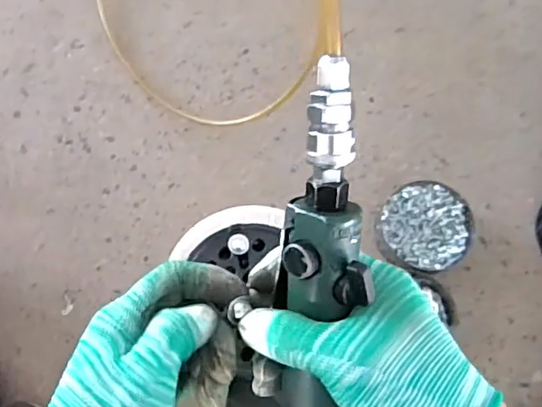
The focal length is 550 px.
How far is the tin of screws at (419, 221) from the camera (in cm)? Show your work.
Edge pixels: (375, 226), (475, 226)
Actual size ~ 14.8 cm
Apparent size = 475 - 375 = 100 px
Distance = focal length * actual size / apparent size = 550 * 14.8 / 100 = 81.4 cm
